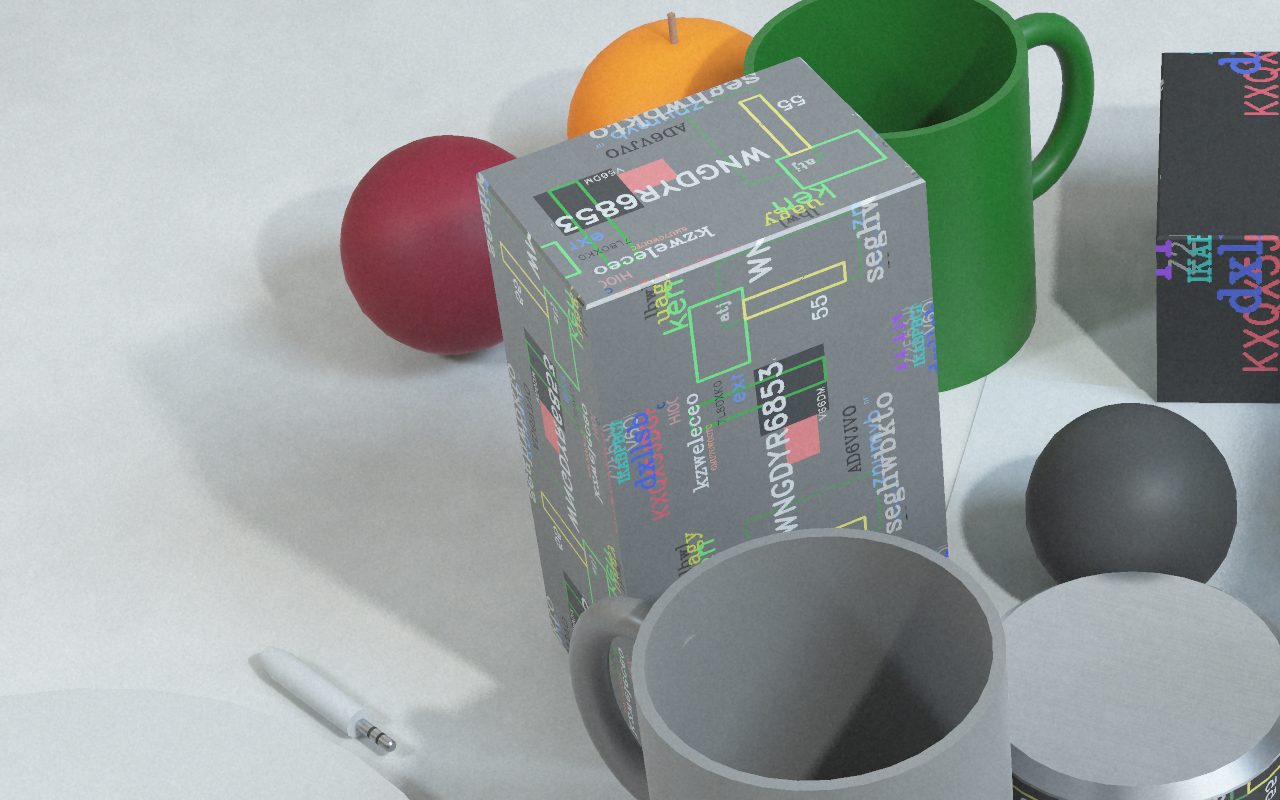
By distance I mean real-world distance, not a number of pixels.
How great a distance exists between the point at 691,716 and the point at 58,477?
0.278 m

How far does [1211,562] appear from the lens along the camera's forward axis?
87.1 cm

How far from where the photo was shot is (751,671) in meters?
0.802

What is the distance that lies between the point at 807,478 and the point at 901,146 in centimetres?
13.1

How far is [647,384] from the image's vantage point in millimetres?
789

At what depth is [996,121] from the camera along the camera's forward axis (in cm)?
93.0

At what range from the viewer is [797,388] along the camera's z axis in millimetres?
812

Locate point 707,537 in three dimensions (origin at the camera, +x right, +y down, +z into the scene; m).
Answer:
(0.017, 0.035, 0.827)

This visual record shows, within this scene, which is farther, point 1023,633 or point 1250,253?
point 1250,253

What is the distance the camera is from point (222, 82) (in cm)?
115.0

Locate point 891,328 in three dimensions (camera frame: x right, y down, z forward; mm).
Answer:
(62, -18, 815)

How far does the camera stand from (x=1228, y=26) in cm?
111.1

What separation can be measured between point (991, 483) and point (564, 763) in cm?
15.7

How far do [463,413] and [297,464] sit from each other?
53 mm

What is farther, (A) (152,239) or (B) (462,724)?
(A) (152,239)

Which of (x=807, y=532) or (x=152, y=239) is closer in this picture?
(x=807, y=532)

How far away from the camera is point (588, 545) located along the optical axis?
33.21 inches
